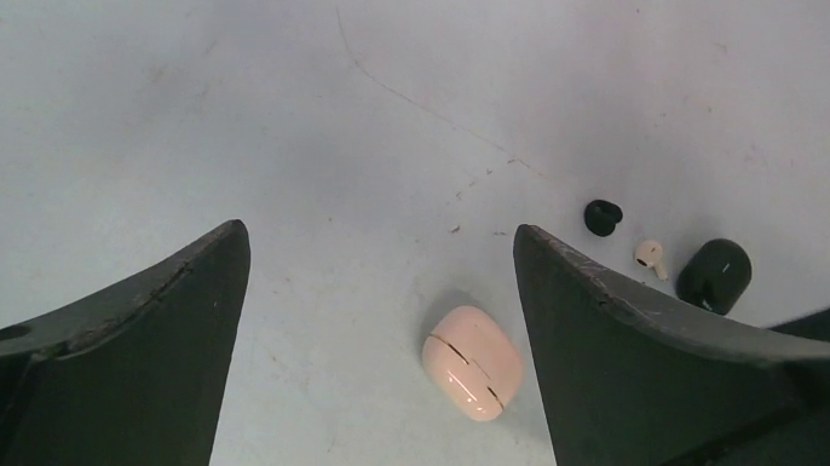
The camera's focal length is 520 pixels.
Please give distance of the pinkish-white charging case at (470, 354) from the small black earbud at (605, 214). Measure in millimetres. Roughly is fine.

141 mm

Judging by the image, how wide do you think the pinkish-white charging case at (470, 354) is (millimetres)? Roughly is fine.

52 mm

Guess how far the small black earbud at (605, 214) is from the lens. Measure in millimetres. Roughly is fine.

333 mm

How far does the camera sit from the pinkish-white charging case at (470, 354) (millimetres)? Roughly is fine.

255 mm

